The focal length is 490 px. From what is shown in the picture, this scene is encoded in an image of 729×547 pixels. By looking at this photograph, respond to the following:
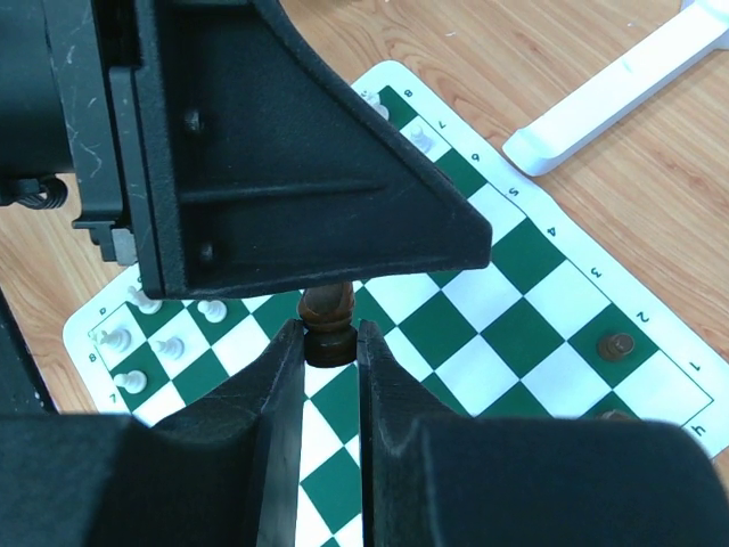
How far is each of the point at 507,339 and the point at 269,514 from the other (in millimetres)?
260

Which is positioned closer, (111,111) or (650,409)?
(111,111)

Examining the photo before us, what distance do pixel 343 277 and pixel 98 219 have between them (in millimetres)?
59

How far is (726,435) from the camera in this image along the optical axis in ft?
0.90

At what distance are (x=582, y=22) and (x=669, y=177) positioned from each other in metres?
0.13

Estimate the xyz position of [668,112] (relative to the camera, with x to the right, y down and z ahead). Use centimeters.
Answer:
(20.2, -10.7, 32.8)

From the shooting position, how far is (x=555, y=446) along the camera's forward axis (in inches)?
1.28

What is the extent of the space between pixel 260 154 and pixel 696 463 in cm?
10.4

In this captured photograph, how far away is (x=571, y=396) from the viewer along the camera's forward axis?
0.29 meters

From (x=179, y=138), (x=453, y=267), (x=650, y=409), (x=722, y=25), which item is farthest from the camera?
(x=722, y=25)

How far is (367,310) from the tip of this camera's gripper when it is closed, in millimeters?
181

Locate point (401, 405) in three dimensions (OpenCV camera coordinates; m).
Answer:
(0.006, 0.022, 0.082)

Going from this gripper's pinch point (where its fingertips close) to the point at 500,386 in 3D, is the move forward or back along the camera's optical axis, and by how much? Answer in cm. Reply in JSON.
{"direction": "forward", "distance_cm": 15.2}

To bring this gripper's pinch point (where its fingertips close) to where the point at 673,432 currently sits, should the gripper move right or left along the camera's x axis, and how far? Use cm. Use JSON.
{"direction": "right", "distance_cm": 3.0}

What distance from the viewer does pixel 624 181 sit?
0.32 m

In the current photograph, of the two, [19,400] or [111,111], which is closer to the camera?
[111,111]

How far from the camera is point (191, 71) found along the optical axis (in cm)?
10.8

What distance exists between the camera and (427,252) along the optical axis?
0.13 m

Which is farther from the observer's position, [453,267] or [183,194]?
[453,267]

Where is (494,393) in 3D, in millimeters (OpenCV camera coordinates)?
(80, 73, 301)

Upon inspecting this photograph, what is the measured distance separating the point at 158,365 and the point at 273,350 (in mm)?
268

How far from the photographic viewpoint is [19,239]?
39.9 cm

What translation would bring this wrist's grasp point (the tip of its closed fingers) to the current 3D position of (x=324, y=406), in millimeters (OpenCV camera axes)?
(-17, 67, 169)

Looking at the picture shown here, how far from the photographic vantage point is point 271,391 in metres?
0.09

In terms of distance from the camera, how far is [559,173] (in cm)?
33.1

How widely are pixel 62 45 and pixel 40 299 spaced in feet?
1.14

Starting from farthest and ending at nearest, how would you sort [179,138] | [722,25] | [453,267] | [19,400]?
[19,400] → [722,25] → [453,267] → [179,138]
